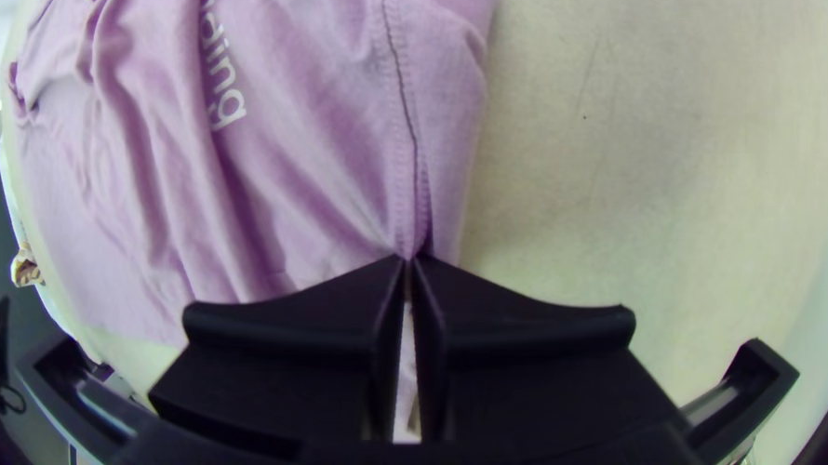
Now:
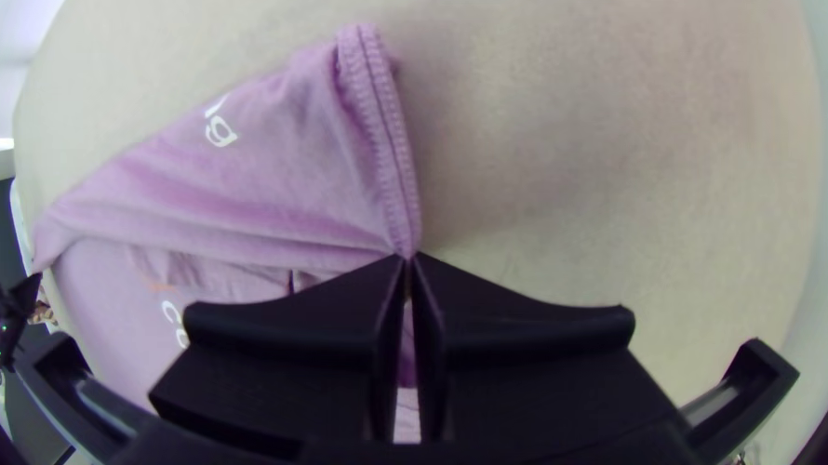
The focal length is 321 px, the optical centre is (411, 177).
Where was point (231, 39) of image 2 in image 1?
out of view
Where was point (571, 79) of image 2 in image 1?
out of view
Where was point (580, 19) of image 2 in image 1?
out of view
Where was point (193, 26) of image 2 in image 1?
out of view
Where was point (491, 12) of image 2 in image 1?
out of view
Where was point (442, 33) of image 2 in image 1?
out of view
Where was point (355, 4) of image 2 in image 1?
out of view
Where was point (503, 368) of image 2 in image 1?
on the gripper
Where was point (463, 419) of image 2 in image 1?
on the gripper
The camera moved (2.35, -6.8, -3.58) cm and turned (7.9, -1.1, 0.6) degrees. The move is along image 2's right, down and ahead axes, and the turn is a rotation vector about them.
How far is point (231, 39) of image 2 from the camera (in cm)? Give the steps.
In image 1: out of view, so can't triangulate
Depth by eye ≈ 12.5 cm
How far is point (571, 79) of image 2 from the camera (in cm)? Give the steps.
In image 1: out of view, so can't triangulate
Depth by eye ≈ 10.7 cm
